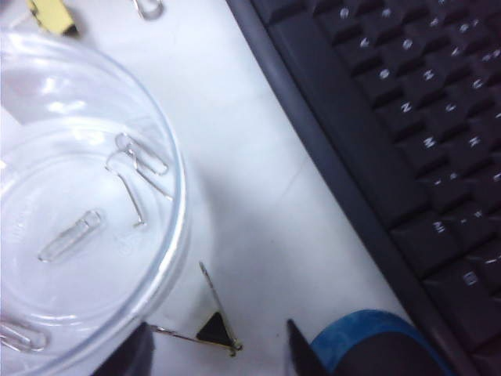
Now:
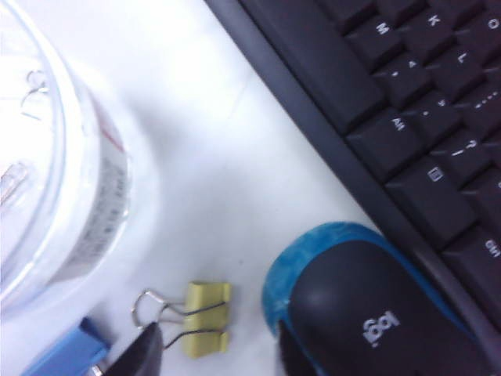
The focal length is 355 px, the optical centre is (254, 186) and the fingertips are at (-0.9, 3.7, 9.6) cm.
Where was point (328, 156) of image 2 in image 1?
[371, 245]
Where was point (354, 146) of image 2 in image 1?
[397, 241]
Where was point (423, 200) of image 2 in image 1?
[457, 301]
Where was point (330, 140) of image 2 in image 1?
[375, 232]
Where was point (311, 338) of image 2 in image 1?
out of view
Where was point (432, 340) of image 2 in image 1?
out of view
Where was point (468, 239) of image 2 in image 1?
[498, 345]
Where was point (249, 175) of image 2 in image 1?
[294, 251]
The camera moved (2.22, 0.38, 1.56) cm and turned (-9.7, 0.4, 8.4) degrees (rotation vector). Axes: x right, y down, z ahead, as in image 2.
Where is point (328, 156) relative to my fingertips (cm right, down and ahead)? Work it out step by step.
Match in image 1: (371, 245)
Lens distortion: small
With the camera's turn undone = (371, 245) rotated by (9.7, -0.4, -8.4) degrees = (370, 167)
Shift in x = 370 - 328 = 42 px
Pixels from centre = 370 - 254 = 116 px
Depth = (focal length * move right - pixels from centre * move ahead) / shift = (355 * 2.22 - 116 * 1.56) / 42 = (788.1 - 180.96) / 42 = 607.14 / 42 = 14.5 cm
Right of the camera = (x - centre x) * depth / focal length = (328 - 254) * 14.5 / 355 = 3.0 cm
Down from the camera = (y - centre y) * depth / focal length = (156 - 186) * 14.5 / 355 = -1.2 cm
From the fingertips = (right, down, depth) - fingertips = (3.0, -1.2, 14.5) - (-0.9, 3.7, 9.6) = (3.9, -4.9, 4.9) cm
If I closed now, would that point be between the fingertips? no
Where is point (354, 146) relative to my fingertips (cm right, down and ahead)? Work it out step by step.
Match in image 1: (397, 241)
Lens distortion: small
With the camera's turn undone = (397, 241) rotated by (9.7, -0.4, -8.4) degrees = (395, 160)
Shift in x = 395 - 354 = 41 px
Pixels from centre = 395 - 254 = 141 px
Depth = (focal length * move right - pixels from centre * move ahead) / shift = (355 * 2.22 - 141 * 1.56) / 41 = (788.1 - 219.96) / 41 = 568.14 / 41 = 13.9 cm
Right of the camera = (x - centre x) * depth / focal length = (354 - 254) * 13.9 / 355 = 3.9 cm
Down from the camera = (y - centre y) * depth / focal length = (146 - 186) * 13.9 / 355 = -1.6 cm
From the fingertips = (right, down, depth) - fingertips = (3.9, -1.6, 13.9) - (-0.9, 3.7, 9.6) = (4.8, -5.3, 4.3) cm
If I closed now, would that point be between the fingertips? no
